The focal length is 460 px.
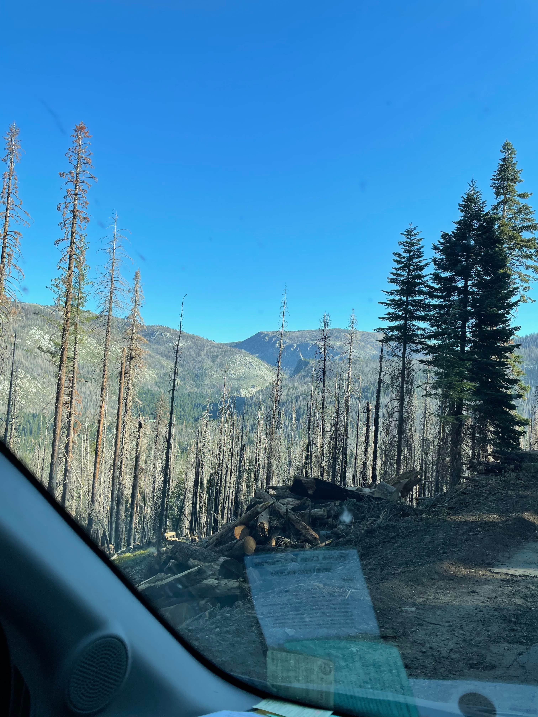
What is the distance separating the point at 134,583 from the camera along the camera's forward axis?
237 centimetres

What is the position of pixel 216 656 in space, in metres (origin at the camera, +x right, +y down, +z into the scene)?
(-0.43, 2.40, 3.69)

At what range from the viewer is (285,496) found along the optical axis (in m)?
15.9

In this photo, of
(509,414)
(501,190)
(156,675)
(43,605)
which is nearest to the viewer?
(43,605)

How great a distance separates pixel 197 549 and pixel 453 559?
17.7 feet

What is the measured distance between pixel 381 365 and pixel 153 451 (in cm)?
2918

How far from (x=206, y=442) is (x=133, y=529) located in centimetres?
1871

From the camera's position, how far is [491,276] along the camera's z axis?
23875 mm

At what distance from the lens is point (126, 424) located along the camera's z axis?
29.7 metres

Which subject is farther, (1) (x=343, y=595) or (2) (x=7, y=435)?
(1) (x=343, y=595)

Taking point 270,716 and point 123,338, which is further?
point 123,338

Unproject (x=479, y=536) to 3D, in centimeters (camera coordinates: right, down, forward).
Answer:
(486, 411, 1059)

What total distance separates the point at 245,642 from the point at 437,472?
79.1 feet

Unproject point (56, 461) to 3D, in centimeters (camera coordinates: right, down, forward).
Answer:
(-232, 112, 502)

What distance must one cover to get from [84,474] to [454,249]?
23.8 m

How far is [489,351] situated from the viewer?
22.9m

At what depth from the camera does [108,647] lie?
194cm

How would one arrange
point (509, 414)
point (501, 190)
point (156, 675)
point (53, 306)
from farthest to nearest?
point (501, 190) → point (509, 414) → point (53, 306) → point (156, 675)

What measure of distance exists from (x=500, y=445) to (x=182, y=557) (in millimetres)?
17367

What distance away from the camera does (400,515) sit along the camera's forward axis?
13391 mm

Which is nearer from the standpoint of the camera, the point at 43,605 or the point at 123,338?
the point at 43,605

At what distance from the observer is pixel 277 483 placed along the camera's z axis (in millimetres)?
55188

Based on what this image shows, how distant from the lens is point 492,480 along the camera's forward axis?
52.9ft
